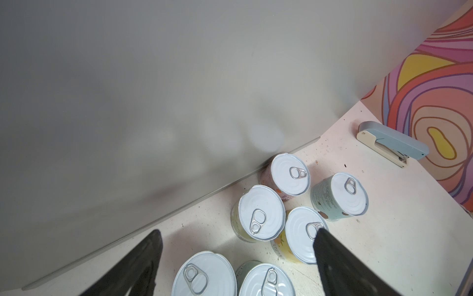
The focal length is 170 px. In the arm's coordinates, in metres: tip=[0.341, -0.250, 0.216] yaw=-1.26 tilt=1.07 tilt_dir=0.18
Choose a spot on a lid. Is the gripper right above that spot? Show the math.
Lid: at (206, 274)
Going straight down, the gripper lands at: (211, 253)
Offset right in the picture ≈ -0.005 m
Offset up in the picture ≈ -0.021 m
Picture right, in the arm's axes = (cos(yaw), sin(yaw)) = (cos(-1.26), sin(-1.26)) = (0.306, -0.952)
Picture up, in the arm's axes = (-sin(yaw), cos(yaw)) = (0.952, 0.306)
Move = offset right · picture right + offset up · picture up = -0.005 · (0.306, -0.952) + (-0.021) · (0.952, 0.306) = (-0.022, -0.002) m
Target = tip + move = (0.341, -0.250) + (-0.022, -0.002) = (0.319, -0.252) m
Distance to move = √((-0.022)² + (-0.002)²) = 0.022 m
Lined up (within 0.02 m)? 0.022 ≥ 0.02, so no
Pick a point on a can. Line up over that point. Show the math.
Can: at (339, 196)
Going straight down, the gripper lands at: (211, 253)
Offset right in the picture ≈ 0.218 m
Offset up in the picture ≈ 0.079 m
Picture right, in the arm's axes = (cos(yaw), sin(yaw)) = (cos(-1.26), sin(-1.26)) = (0.306, -0.952)
Picture up, in the arm's axes = (-sin(yaw), cos(yaw)) = (0.952, 0.306)
Move = offset right · picture right + offset up · picture up = 0.218 · (0.306, -0.952) + 0.079 · (0.952, 0.306) = (0.142, -0.183) m
Target = tip + move = (0.341, -0.250) + (0.142, -0.183) = (0.483, -0.433) m
Distance to move = √(0.142² + (-0.183)²) = 0.232 m
Lined up before moving (within 0.02 m)? 0.232 ≥ 0.02, so no
